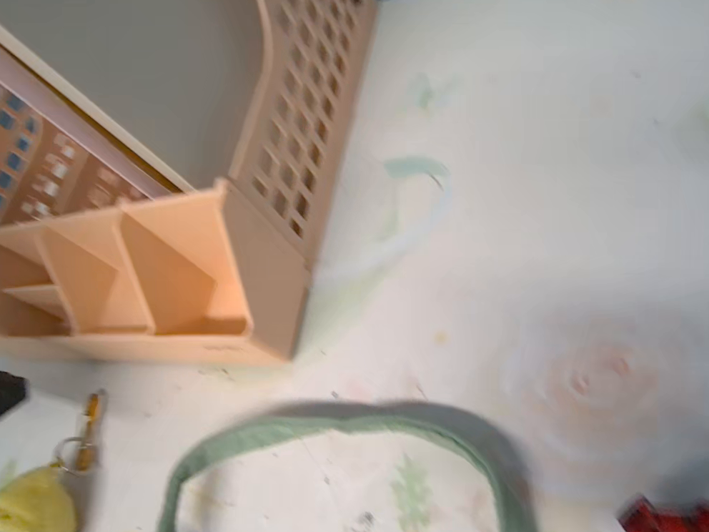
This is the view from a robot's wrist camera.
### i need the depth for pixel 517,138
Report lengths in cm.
I'd estimate 32.7 cm.

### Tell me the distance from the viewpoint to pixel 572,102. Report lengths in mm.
Looks like 324 mm.

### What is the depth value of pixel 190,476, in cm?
About 30.1 cm from the camera.

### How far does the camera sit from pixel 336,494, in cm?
26.0 cm.

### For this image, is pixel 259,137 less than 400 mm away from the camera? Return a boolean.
true

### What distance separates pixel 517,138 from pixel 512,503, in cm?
They're about 21.5 cm apart.

